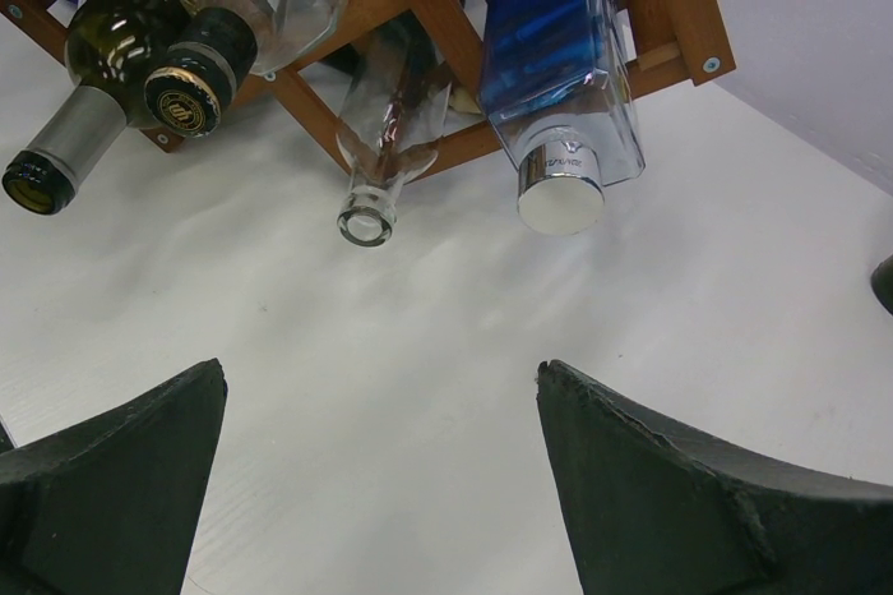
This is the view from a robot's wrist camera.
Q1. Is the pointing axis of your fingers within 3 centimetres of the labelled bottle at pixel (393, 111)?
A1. No.

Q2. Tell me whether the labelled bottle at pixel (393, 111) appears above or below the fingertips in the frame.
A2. Above.

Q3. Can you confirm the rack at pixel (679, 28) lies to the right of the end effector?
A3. Yes.

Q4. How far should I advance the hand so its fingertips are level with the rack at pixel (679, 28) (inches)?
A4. About 7.7 inches.

